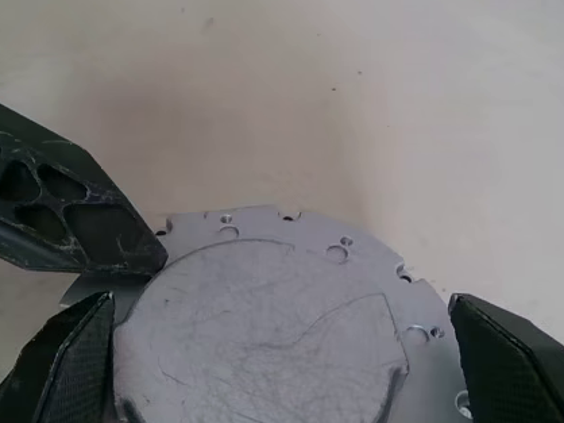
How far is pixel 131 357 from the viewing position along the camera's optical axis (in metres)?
0.09

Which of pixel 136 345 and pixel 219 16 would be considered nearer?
pixel 136 345

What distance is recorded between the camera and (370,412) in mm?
88

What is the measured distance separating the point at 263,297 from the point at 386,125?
114mm

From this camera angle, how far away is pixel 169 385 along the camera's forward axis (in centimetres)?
8.8

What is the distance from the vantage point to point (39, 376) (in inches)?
2.71

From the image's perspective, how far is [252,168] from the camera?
17.6cm

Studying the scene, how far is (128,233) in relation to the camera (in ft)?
0.34

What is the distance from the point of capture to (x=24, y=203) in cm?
9.0

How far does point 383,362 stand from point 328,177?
0.09 meters

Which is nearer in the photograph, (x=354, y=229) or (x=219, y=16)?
(x=354, y=229)

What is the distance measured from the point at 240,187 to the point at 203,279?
71 mm

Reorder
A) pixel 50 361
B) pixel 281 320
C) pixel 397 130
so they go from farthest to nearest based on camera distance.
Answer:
pixel 397 130, pixel 281 320, pixel 50 361

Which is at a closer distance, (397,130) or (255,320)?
(255,320)

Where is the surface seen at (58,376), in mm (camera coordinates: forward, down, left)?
(70, 23, 30)

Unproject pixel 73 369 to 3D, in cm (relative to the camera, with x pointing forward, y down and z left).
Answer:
(7.4, 2.3, 3.0)

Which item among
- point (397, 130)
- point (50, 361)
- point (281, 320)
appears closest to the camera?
point (50, 361)

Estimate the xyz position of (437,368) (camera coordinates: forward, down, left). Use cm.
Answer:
(10.0, 2.9, -2.8)

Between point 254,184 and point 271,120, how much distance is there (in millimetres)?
31

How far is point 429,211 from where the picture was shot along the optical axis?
0.567 ft

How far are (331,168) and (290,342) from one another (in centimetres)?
9.4

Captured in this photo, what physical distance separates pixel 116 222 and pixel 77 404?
38 millimetres

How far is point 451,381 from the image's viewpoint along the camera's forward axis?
98mm
